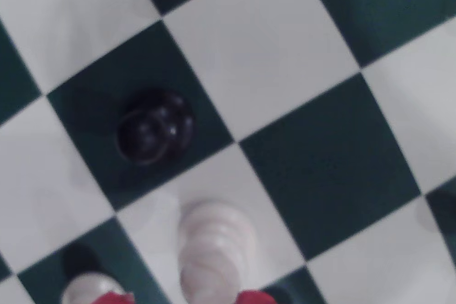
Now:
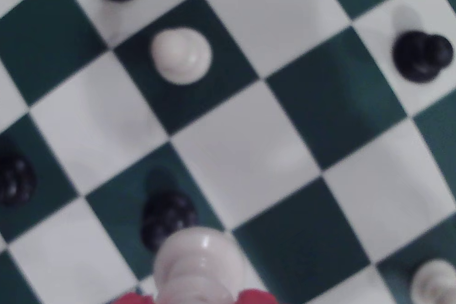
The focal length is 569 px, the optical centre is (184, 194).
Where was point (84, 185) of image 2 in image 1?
[47, 80]
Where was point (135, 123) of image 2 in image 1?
[118, 0]
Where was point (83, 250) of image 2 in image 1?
[44, 168]
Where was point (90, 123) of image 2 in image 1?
[60, 2]
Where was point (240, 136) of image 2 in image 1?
[255, 17]
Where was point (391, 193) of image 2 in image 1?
[448, 103]
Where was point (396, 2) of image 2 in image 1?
out of view
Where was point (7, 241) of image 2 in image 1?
out of view
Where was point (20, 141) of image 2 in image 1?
out of view
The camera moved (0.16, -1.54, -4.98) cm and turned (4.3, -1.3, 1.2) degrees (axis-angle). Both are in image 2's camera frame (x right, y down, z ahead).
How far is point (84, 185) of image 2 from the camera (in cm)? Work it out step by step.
Match in image 1: (47, 80)
Lens distortion: too large to triangulate
Estimated depth ≈ 19.8 cm
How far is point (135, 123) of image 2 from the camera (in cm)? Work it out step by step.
Match in image 1: (118, 0)
Lens distortion: too large to triangulate
Estimated depth ≈ 19.3 cm
